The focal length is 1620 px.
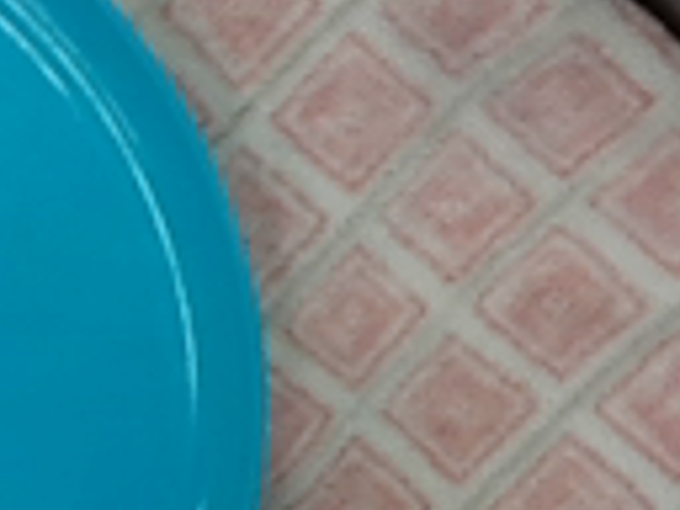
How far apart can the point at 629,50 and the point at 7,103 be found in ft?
0.287

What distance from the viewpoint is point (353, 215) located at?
238mm

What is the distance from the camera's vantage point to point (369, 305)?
24.1cm

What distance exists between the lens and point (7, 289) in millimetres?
232

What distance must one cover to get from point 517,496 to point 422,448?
0.015 meters

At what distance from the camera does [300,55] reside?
232 millimetres

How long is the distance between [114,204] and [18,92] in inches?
0.81

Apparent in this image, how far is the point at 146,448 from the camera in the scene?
235 mm

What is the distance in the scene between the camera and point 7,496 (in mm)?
237

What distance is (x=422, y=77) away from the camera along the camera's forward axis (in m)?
0.235

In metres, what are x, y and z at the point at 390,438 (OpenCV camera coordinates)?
(0.008, 0.027, 0.244)

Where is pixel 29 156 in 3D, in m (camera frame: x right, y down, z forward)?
(-0.044, -0.014, 0.228)

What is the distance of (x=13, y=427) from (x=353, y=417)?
0.051m

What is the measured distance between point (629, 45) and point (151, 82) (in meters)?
0.068

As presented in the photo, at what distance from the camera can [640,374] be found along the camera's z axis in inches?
9.40

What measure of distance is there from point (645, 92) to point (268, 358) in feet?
0.215

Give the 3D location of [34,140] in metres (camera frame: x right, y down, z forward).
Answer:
(-0.043, -0.016, 0.228)

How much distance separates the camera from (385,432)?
244 mm
